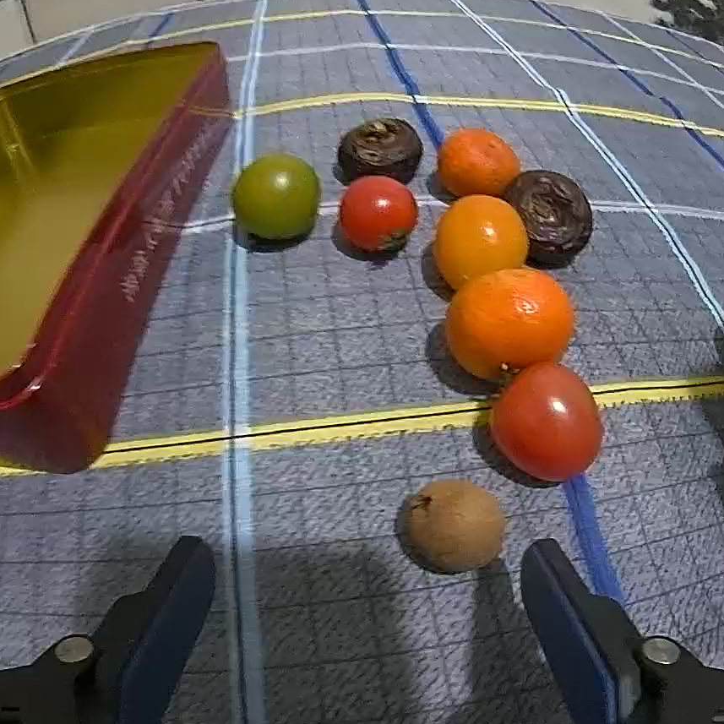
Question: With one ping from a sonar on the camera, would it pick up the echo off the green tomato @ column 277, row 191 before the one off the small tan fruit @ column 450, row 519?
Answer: No.

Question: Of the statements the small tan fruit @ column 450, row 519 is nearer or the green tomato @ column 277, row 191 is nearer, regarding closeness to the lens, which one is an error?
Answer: The green tomato is nearer.

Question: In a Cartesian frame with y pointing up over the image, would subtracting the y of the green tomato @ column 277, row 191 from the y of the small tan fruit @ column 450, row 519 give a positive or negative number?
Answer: Negative.

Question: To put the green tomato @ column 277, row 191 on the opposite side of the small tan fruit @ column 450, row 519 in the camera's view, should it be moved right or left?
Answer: Right.

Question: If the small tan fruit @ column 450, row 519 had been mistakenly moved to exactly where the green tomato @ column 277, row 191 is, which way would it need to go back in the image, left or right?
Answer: Right.

